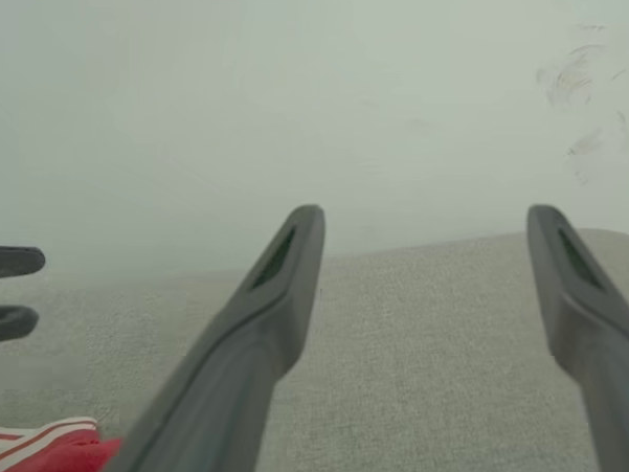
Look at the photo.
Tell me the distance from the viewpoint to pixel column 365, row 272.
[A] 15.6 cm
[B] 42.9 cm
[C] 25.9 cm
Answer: B
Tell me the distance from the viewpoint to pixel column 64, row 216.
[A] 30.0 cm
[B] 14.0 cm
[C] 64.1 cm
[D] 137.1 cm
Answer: C
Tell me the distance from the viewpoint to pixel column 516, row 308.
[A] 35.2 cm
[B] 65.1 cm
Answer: A
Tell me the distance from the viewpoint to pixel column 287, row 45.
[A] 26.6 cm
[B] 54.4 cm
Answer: B
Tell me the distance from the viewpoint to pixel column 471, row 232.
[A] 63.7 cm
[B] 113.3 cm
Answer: A
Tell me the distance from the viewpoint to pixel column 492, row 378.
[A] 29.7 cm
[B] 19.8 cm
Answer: A
